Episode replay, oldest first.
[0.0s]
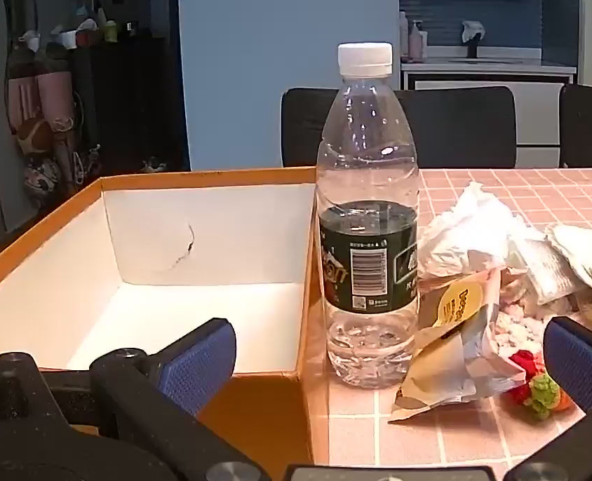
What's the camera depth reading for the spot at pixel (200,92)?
~2.10 metres
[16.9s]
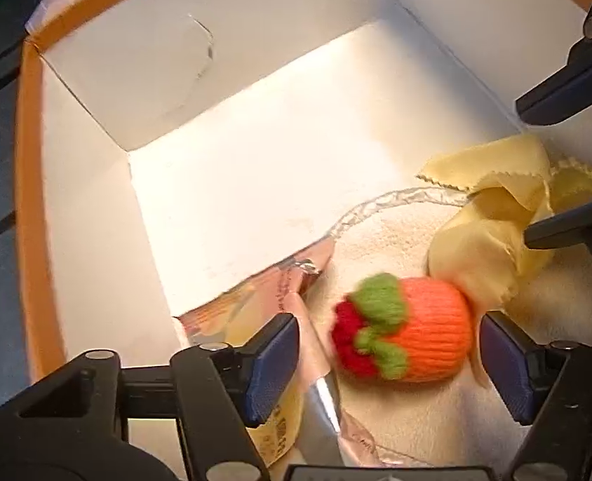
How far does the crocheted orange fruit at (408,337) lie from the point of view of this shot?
~0.17 metres
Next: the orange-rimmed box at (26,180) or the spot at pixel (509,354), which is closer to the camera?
The spot at pixel (509,354)
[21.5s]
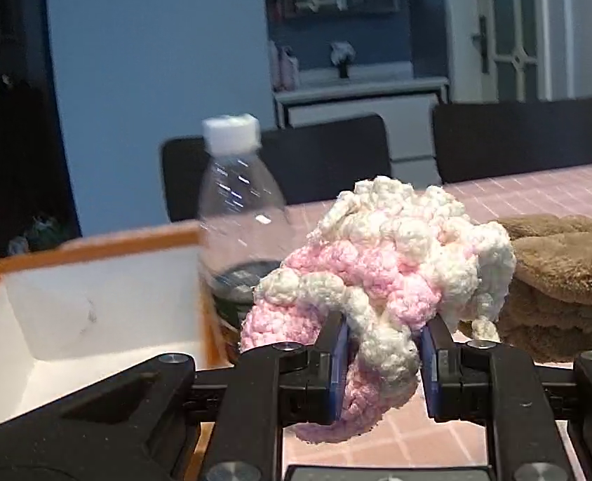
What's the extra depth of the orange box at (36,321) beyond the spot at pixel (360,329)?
~0.32 metres
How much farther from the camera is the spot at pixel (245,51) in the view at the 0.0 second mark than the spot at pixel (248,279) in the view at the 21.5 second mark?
1.68 metres
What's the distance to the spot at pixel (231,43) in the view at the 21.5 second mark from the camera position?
~1.94 metres
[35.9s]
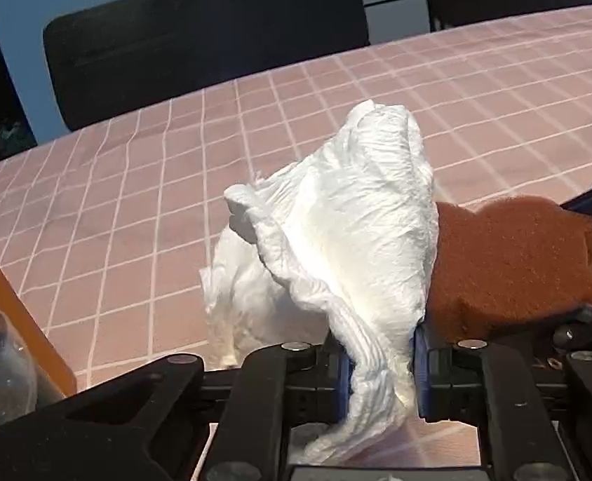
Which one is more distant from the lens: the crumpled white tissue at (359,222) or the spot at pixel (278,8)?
The spot at pixel (278,8)
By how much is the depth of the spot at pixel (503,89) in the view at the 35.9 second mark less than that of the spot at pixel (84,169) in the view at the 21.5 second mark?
1.64 metres
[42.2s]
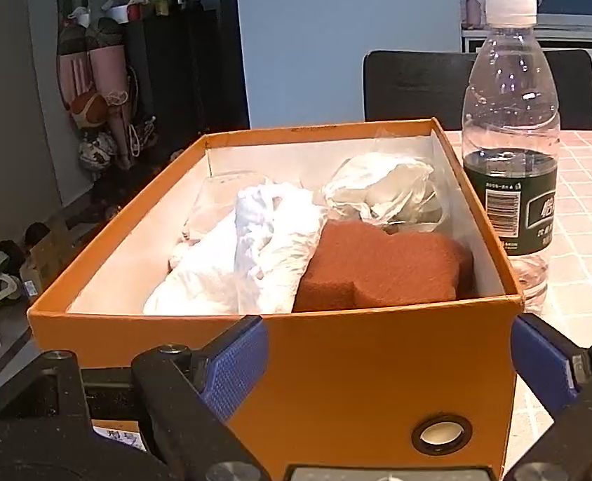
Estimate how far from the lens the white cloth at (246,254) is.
~0.24 metres
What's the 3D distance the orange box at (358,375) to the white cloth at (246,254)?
~0.08 metres
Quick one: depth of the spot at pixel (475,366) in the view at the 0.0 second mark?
~0.29 metres
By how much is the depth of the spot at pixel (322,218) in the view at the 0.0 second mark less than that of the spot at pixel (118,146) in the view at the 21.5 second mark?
1.72 metres
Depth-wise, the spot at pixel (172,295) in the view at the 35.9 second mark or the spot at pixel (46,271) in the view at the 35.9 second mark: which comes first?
The spot at pixel (172,295) in the view at the 35.9 second mark
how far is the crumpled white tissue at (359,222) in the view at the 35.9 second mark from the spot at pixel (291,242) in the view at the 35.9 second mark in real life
~0.02 metres
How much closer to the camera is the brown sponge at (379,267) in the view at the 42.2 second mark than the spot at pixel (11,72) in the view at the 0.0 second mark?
2.18 metres
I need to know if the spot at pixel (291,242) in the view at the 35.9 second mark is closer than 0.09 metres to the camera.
No
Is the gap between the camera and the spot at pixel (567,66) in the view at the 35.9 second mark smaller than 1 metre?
Yes
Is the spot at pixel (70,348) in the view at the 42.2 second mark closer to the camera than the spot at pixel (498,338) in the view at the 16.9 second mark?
No
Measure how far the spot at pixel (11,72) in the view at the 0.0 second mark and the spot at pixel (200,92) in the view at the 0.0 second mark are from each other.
~1.26 metres
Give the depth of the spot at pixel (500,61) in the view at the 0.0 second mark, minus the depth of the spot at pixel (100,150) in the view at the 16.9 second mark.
2.02 metres
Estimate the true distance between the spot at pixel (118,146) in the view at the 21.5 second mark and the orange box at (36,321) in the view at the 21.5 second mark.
~1.71 metres
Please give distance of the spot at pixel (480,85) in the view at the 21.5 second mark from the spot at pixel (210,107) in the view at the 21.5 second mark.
~1.15 metres
